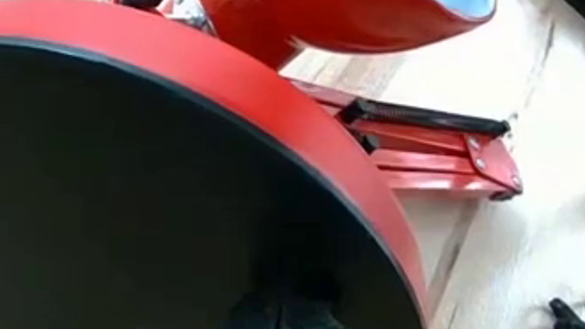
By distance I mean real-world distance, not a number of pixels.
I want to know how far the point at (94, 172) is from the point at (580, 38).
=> The distance of the point at (94, 172) from the point at (580, 38) is about 57.5 centimetres.
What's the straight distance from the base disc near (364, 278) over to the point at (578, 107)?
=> Taking depth into account, the base disc near (364, 278) and the point at (578, 107) are 45.9 centimetres apart.
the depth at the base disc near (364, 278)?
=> Seen from the camera, the base disc near (364, 278) lies at a depth of 10.3 centimetres.
